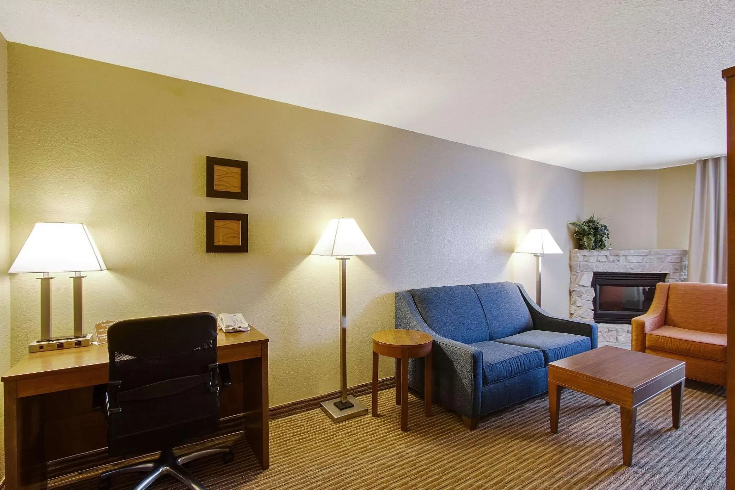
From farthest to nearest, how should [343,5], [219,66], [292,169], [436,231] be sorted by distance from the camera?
[436,231] → [292,169] → [219,66] → [343,5]

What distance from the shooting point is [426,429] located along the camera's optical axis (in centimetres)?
254

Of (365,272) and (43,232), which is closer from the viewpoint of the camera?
(43,232)

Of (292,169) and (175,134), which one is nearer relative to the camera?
(175,134)

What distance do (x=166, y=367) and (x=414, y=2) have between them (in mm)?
2038

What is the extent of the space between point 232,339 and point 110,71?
1.77 meters

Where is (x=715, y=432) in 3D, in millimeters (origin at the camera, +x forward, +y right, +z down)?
(2493, 2407, 1298)

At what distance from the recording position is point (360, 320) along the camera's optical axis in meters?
3.10

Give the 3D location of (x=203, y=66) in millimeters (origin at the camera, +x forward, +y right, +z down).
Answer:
(2213, -1003, -1092)

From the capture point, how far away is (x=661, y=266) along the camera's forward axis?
457 centimetres

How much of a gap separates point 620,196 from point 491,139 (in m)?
2.73

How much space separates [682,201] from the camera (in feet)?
15.5

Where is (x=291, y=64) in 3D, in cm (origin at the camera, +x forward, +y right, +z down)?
(218, -45, -109)

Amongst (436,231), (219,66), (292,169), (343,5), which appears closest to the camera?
(343,5)

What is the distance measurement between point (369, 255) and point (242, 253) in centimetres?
101

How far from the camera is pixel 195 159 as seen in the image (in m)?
2.43

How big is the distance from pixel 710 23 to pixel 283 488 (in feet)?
10.5

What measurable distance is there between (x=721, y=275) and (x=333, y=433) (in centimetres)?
475

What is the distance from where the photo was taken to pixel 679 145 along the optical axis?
3.79m

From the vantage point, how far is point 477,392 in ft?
8.17

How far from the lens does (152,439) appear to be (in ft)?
5.54

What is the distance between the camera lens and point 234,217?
253 cm
